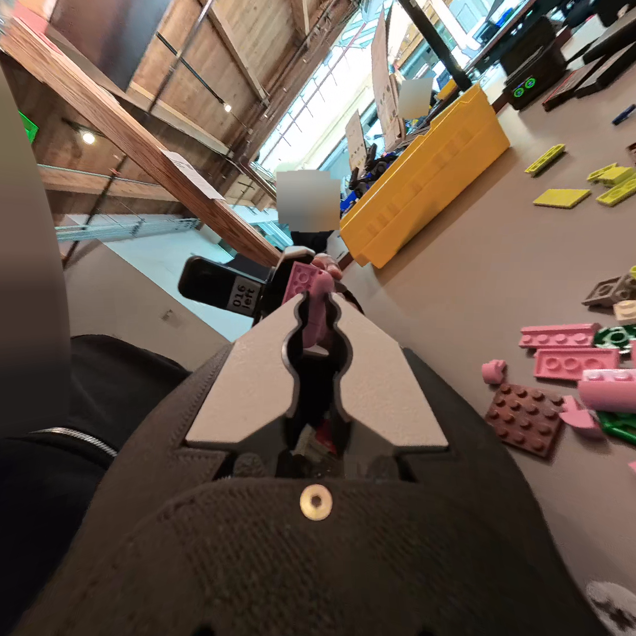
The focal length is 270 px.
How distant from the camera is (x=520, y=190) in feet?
0.96

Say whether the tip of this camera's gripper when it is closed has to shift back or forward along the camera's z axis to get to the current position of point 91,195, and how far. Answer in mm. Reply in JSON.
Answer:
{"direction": "forward", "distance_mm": 3412}

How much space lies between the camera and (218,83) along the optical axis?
4.14 meters

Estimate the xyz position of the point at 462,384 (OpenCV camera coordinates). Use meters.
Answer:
(0.096, 0.044, 0.177)

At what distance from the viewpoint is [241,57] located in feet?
12.25

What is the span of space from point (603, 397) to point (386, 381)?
0.10 m

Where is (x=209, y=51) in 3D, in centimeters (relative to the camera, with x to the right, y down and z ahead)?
(-146.1, -358.4, 359.3)

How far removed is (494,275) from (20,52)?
8.589ft

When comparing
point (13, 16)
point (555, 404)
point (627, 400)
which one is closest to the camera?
point (627, 400)

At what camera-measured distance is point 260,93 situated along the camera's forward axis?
475.8 centimetres

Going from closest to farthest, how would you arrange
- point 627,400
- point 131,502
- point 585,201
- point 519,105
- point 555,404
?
point 131,502
point 627,400
point 555,404
point 585,201
point 519,105

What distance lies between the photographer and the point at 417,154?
1.341 ft

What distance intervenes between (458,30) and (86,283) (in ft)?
23.39

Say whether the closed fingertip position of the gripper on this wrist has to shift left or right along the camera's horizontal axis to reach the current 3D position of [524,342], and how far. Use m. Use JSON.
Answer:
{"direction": "right", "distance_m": 0.119}

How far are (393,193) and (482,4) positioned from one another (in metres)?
6.86

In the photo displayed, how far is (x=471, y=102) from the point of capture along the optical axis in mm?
379

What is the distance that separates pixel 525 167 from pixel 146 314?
4316mm

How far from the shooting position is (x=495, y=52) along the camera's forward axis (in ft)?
6.86

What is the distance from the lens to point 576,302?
0.508 ft

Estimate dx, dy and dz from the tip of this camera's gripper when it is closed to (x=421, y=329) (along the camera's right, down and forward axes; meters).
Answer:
(0.100, 0.025, 0.105)

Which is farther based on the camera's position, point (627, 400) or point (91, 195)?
point (91, 195)

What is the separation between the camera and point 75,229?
3143mm

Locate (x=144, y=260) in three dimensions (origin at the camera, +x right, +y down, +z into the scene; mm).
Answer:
(-2528, -844, 3897)

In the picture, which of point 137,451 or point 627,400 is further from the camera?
point 627,400

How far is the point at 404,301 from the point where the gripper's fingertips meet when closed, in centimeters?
20.6

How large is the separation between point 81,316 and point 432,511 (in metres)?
4.77

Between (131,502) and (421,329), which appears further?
(421,329)
